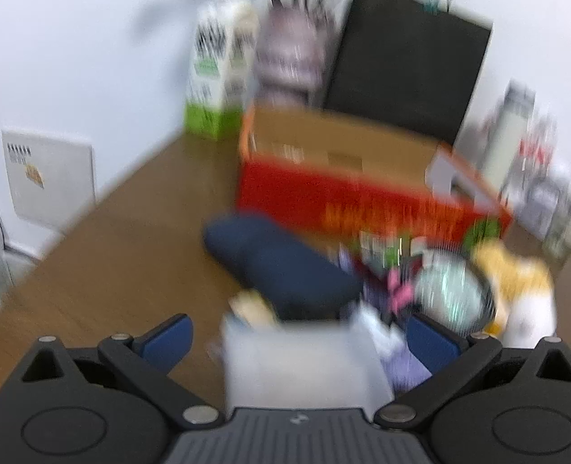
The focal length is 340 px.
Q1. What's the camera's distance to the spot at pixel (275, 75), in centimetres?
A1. 53.8 centimetres

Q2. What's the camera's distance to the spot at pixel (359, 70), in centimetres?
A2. 53.0 centimetres

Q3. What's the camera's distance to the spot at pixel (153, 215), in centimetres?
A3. 32.1 centimetres

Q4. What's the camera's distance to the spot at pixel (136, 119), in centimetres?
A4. 73.9 centimetres

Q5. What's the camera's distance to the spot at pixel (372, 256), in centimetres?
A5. 27.7 centimetres

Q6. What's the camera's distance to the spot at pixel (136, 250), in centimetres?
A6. 27.4 centimetres

